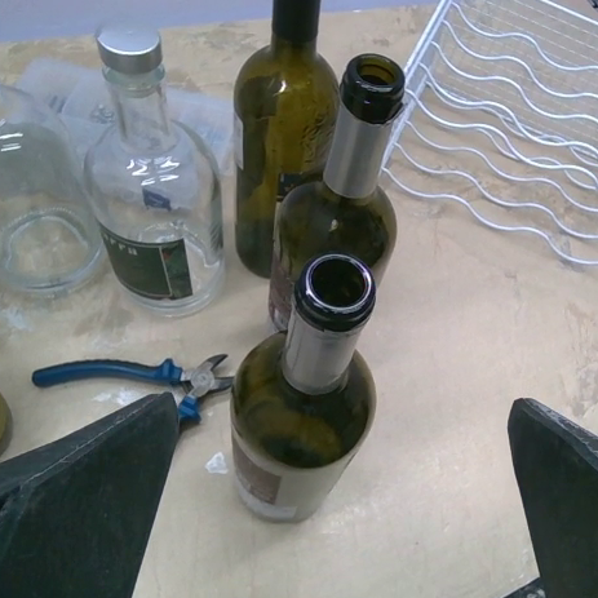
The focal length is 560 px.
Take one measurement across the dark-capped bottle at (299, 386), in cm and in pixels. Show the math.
Physical size ≈ 6.9 cm
Opposite edges: (234, 386), (373, 386)
Apparent size = 373 − 234 = 139 px
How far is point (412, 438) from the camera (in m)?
0.478
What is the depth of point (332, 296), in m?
0.200
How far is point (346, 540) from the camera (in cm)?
42.8
